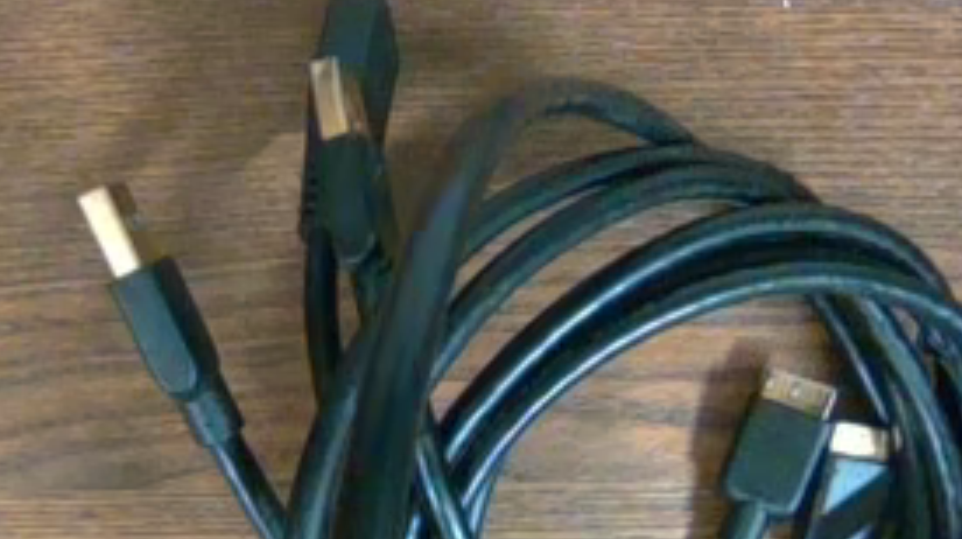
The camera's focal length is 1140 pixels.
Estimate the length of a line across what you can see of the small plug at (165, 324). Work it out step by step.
Physical size ~ 5.2 cm
Opposite edges: (101, 186), (222, 446)
Size in the image = sqrt((222 - 101)**2 + (446 - 186)**2) = 287 px
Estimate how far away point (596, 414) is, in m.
0.214
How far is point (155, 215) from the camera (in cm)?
20.8
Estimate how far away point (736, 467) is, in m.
0.209
